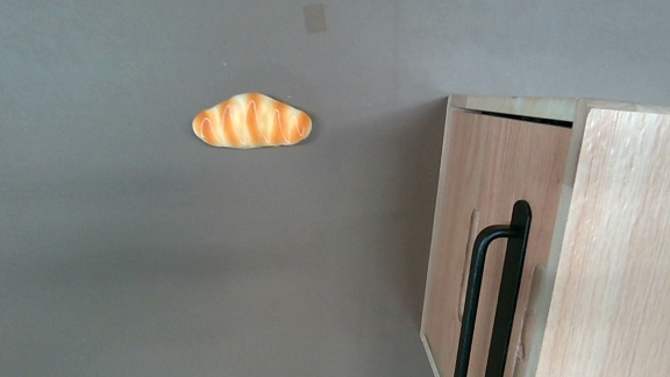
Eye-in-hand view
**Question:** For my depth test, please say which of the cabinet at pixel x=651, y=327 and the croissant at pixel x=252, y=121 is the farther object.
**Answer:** The croissant

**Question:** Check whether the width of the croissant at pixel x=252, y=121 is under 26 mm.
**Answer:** No

